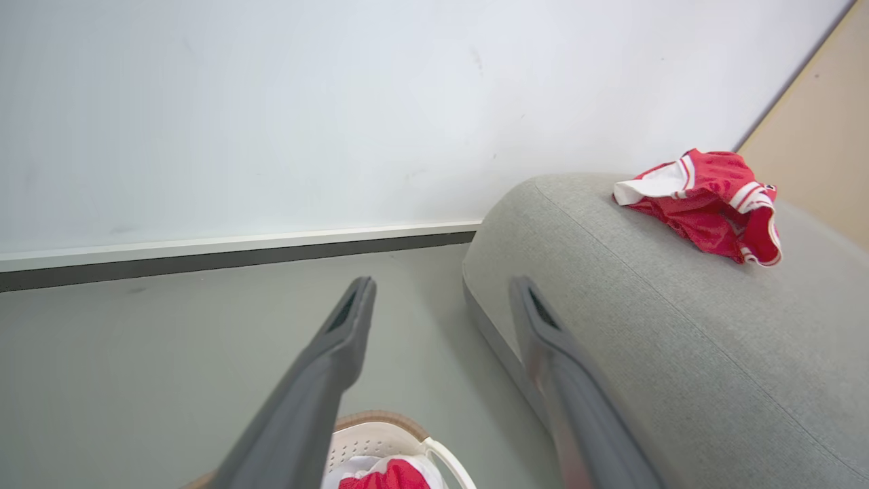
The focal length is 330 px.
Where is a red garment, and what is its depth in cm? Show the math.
Pixel: (698, 192)
Endpoints: (688, 239), (735, 154)
Span in pixels = √((735 - 688)² + (239 - 154)²) = 97 px
True span ≈ 12.0 cm
Depth = focal length × true span / span in pixels = 330 × 12.0 / 97 = 40.8 cm
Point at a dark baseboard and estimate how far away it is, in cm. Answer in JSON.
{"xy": [64, 276], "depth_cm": 49.1}
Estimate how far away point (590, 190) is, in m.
0.496
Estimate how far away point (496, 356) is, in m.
0.654
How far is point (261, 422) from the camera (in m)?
0.062
